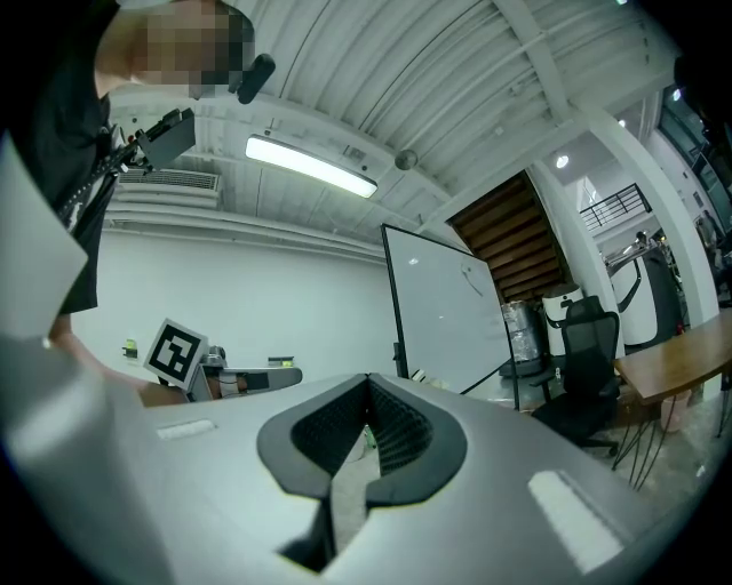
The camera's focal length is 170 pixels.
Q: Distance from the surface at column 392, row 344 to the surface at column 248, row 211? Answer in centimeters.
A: 287.9
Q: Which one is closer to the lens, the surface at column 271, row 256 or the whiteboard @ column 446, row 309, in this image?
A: whiteboard @ column 446, row 309
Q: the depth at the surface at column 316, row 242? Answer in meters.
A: 2.220
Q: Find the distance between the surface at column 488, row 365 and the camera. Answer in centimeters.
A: 90.5
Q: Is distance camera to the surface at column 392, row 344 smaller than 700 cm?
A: yep
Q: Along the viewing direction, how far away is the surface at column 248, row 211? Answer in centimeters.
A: 190.7
